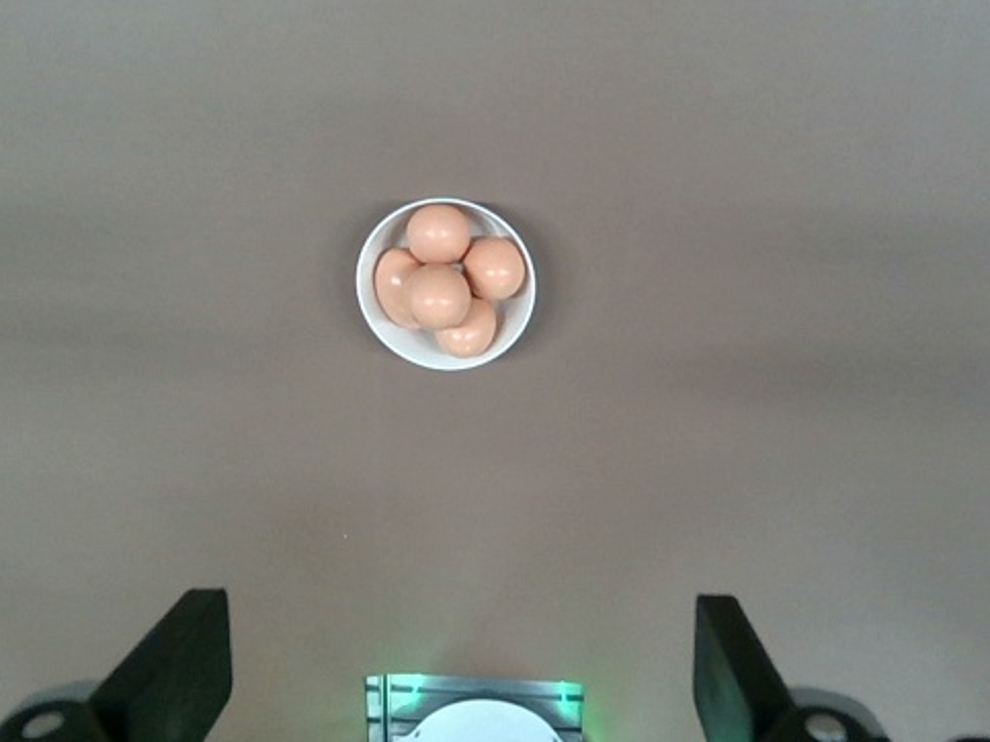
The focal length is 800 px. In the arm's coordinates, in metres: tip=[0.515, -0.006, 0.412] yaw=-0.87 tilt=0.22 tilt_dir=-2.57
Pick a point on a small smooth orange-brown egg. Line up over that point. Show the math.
Small smooth orange-brown egg: at (437, 287)
Where the gripper would land: (516, 213)
Error right in the image ~ -0.047 m
Error up in the image ~ -0.031 m
Image right, in the arm's axes = (cos(yaw), sin(yaw)) = (cos(-0.87), sin(-0.87)) = (0.645, -0.764)
Image up, in the arm's axes = (-sin(yaw), cos(yaw)) = (0.764, 0.645)
Move = error right * image right + error up * image up = -0.047 * (0.645, -0.764) + (-0.031) * (0.764, 0.645) = (-0.054, 0.016) m
Goal = tip + move = (0.515, -0.006) + (-0.054, 0.016) = (0.461, 0.010) m
Distance to move = sqrt((-0.054)**2 + 0.016**2) = 0.056 m
Already lined up (within 0.02 m)? 0.056 >= 0.02, so no
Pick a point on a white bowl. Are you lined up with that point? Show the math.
White bowl: at (415, 345)
Where the gripper would land: (516, 213)
Error right in the image ~ -0.071 m
Error up in the image ~ -0.085 m
Image right, in the arm's axes = (cos(yaw), sin(yaw)) = (cos(-0.87), sin(-0.87)) = (0.645, -0.764)
Image up, in the arm's axes = (-sin(yaw), cos(yaw)) = (0.764, 0.645)
Move = error right * image right + error up * image up = -0.071 * (0.645, -0.764) + (-0.085) * (0.764, 0.645) = (-0.111, -0.001) m
Goal = tip + move = (0.515, -0.006) + (-0.111, -0.001) = (0.404, -0.007) m
Distance to move = sqrt((-0.111)**2 + (-0.001)**2) = 0.111 m
Lined up (within 0.02 m)? 0.111 >= 0.02, so no
